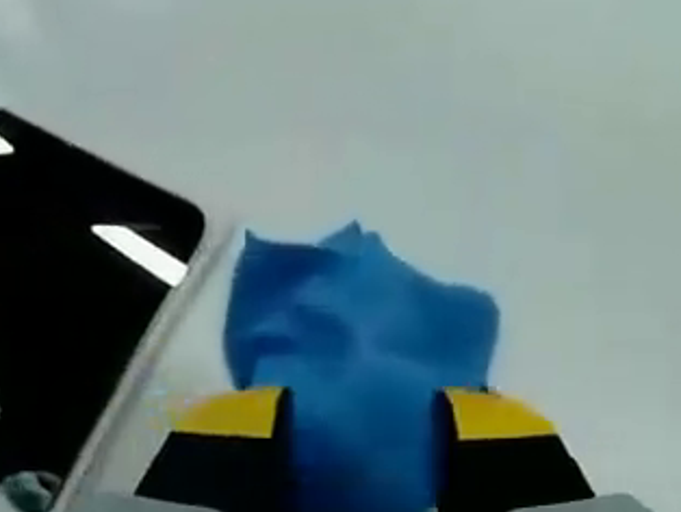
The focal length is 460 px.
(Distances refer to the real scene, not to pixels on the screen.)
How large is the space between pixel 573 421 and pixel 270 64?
0.750 ft

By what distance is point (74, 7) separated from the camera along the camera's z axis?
31.5 cm

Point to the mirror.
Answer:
(44,265)

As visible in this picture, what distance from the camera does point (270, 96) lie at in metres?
0.23

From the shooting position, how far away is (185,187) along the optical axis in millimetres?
203

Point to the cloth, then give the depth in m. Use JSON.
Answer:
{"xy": [358, 317], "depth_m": 0.146}

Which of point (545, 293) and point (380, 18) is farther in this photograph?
point (380, 18)

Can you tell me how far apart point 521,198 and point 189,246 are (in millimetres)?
139

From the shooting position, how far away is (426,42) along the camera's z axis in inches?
9.17

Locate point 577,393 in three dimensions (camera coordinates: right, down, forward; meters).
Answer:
(0.084, 0.052, 0.144)

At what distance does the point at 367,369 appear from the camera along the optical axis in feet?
0.46

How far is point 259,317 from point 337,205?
2.44 inches

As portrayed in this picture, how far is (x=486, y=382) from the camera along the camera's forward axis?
15.1cm

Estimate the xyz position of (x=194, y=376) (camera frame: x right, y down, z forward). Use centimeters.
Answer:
(-5.4, 4.7, 16.3)

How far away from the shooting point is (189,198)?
0.631 feet

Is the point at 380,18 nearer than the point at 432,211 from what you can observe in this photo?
No

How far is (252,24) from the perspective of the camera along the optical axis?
0.849 feet

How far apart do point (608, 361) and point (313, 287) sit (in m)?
0.11

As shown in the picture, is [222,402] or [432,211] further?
[432,211]
